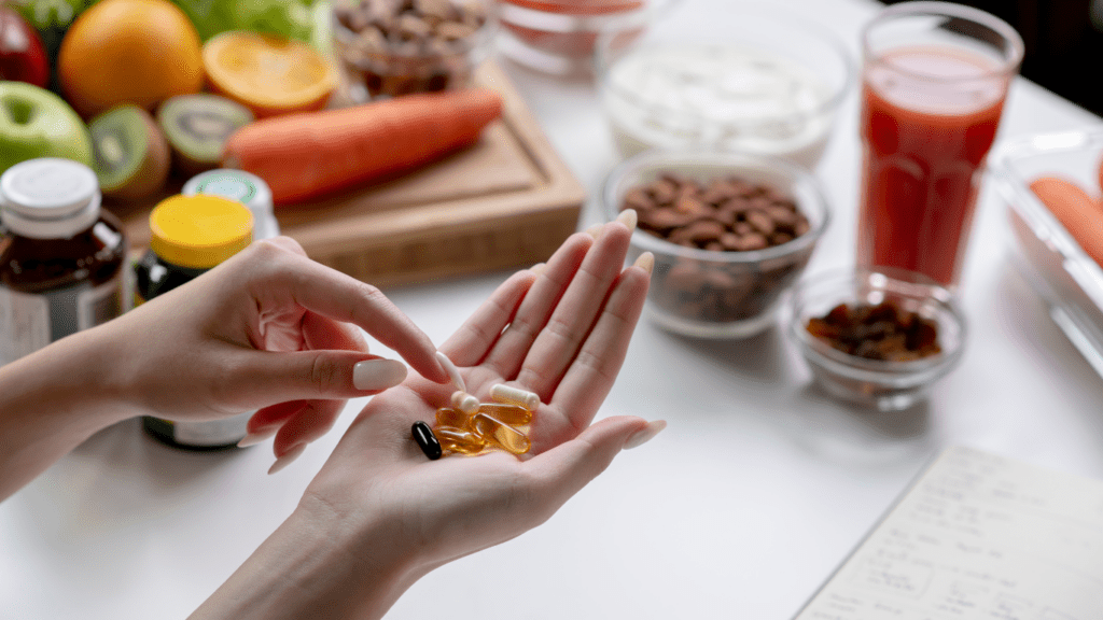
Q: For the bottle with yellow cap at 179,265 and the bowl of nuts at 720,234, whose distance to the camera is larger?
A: the bowl of nuts
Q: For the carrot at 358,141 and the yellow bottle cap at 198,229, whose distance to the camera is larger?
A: the carrot
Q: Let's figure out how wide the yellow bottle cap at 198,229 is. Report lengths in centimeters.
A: 4.4 cm
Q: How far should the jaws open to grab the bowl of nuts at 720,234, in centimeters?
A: 11.0 cm
